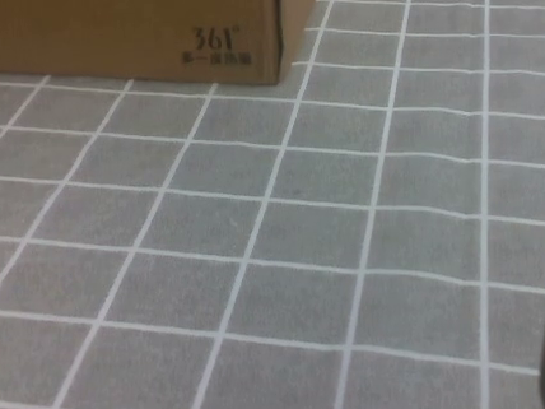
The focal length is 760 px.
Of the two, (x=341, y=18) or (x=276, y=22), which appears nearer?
(x=276, y=22)

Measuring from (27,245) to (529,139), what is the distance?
235mm

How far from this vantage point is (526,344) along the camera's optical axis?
0.27 metres

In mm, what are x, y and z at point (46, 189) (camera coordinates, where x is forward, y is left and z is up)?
(362, 105, 7)

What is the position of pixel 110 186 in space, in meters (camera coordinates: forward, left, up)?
(0.360, 0.075, 0.008)

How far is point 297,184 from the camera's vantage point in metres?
0.35

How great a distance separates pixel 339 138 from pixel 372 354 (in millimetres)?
133

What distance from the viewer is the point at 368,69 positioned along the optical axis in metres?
0.42

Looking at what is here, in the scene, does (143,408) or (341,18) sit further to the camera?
(341,18)

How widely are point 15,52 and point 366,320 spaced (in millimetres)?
260

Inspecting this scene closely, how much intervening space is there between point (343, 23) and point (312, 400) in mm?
270

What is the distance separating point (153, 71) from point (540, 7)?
9.36 inches

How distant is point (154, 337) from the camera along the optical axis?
11.43 inches

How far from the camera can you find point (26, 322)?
0.986 feet

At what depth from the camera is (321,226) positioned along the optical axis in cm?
33.0

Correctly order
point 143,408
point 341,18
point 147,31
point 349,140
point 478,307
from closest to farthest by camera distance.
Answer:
point 143,408, point 478,307, point 349,140, point 147,31, point 341,18

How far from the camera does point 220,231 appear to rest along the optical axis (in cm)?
33.1

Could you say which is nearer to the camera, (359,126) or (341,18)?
(359,126)

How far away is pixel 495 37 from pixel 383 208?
165mm

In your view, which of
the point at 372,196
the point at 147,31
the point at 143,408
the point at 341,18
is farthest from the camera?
the point at 341,18

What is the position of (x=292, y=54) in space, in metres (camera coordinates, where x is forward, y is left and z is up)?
(0.431, -0.011, 0.085)

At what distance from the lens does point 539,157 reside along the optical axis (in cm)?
35.4

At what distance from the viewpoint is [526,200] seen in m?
0.33
